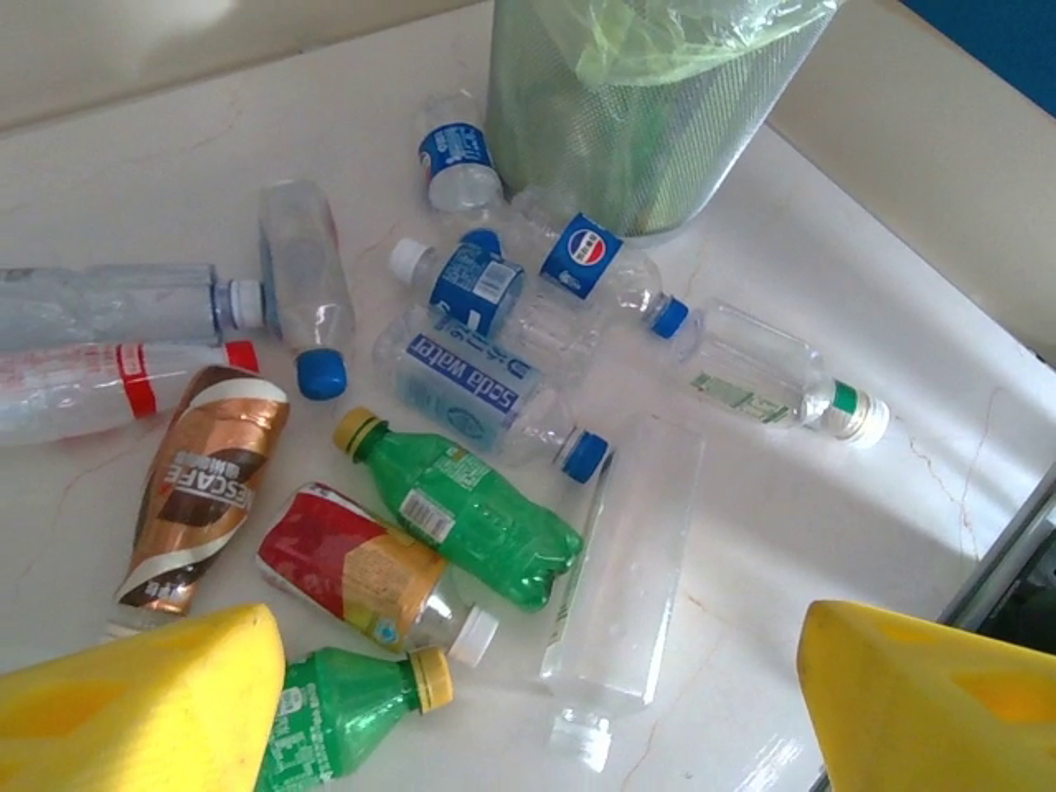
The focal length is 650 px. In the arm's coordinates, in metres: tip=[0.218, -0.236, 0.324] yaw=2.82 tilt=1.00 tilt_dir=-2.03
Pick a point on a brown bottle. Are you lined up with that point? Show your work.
Brown bottle: at (200, 497)
Spot straight below the gripper: (426, 744)
Gap right in the picture: about -0.130 m
Gap up in the picture: about 0.113 m
Picture right, in the arm's axes = (cos(yaw), sin(yaw)) = (cos(2.82), sin(2.82)) = (-0.949, 0.316)
Picture up, in the arm's axes = (-sin(yaw), cos(yaw)) = (-0.316, -0.949)
Move = gap right * picture right + gap up * picture up = -0.130 * (-0.949, 0.316) + 0.113 * (-0.316, -0.949) = (0.088, -0.148) m
Target = tip + move = (0.218, -0.236) + (0.088, -0.148) = (0.306, -0.384) m
Distance to move = sqrt(0.088^2 + (-0.148)^2) = 0.172 m
Lined up (within 0.02 m)? 0.172 >= 0.02, so no
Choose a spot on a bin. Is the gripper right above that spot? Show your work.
Bin: at (660, 116)
Spot straight below the gripper: (426, 744)
Gap right in the picture: about 0.120 m
Gap up in the picture: about 0.364 m
Picture right, in the arm's axes = (cos(yaw), sin(yaw)) = (cos(2.82), sin(2.82)) = (-0.949, 0.316)
Picture up, in the arm's axes = (-sin(yaw), cos(yaw)) = (-0.316, -0.949)
Move = gap right * picture right + gap up * picture up = 0.120 * (-0.949, 0.316) + 0.364 * (-0.316, -0.949) = (-0.229, -0.308) m
Target = tip + move = (0.218, -0.236) + (-0.229, -0.308) = (-0.011, -0.544) m
Distance to move = sqrt((-0.229)^2 + (-0.308)^2) = 0.384 m
Lined up (within 0.02 m)? 0.384 >= 0.02, so no
